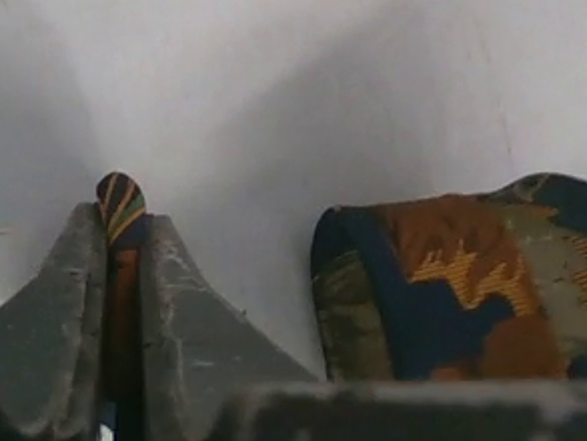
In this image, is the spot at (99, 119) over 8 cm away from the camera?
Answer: Yes.
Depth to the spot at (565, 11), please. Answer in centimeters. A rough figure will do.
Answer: 25 cm.
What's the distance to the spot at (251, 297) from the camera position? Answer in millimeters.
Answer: 195 mm.
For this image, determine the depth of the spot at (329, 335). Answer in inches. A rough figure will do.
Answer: 8 in.
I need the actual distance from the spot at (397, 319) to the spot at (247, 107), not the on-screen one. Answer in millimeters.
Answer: 51 mm.
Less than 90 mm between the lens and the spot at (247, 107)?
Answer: No.
